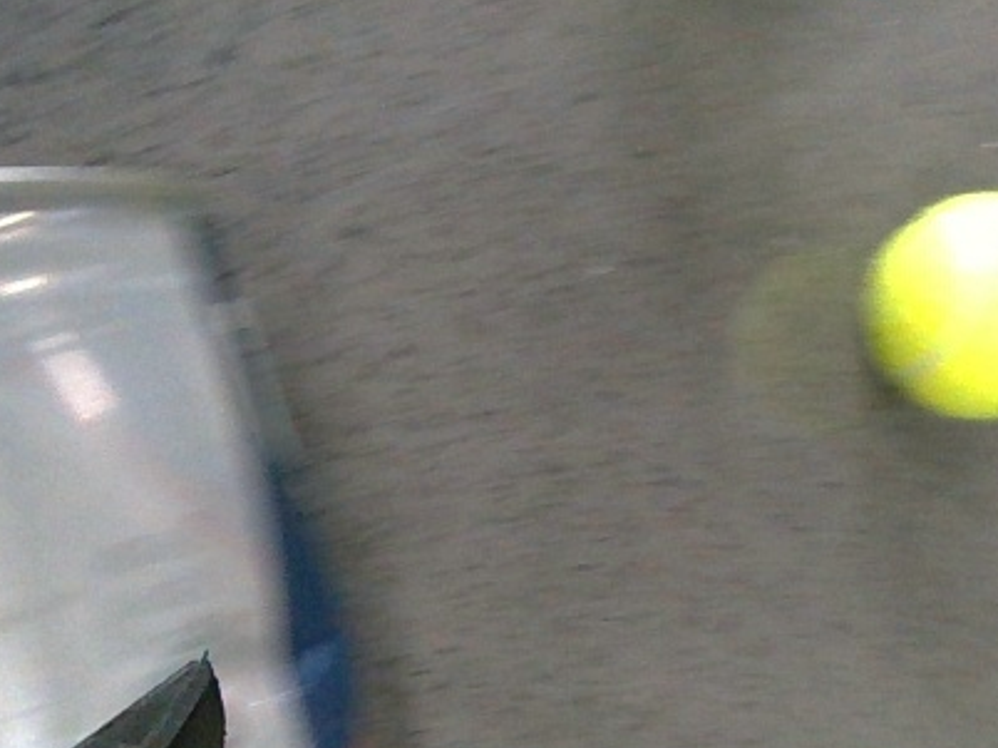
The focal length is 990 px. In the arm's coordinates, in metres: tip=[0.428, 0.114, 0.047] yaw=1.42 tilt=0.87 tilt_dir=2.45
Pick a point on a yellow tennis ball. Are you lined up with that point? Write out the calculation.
Yellow tennis ball: pixel (994, 294)
Going straight down, the gripper lands at: (232, 671)
Offset right in the picture ≈ 0.184 m
Offset up in the picture ≈ 0.108 m
Picture right, in the arm's axes = (cos(yaw), sin(yaw)) = (cos(1.42), sin(1.42)) = (0.150, 0.989)
Picture up, in the arm's axes = (-sin(yaw), cos(yaw)) = (-0.989, 0.150)
Move = offset right · picture right + offset up · picture up = 0.184 · (0.150, 0.989) + 0.108 · (-0.989, 0.150) = (-0.079, 0.198) m
Goal = tip + move = (0.428, 0.114) + (-0.079, 0.198) = (0.349, 0.312) m
Length of the move = √((-0.079)² + 0.198²) = 0.213 m
Lined up (within 0.02 m)? 0.213 ≥ 0.02, so no
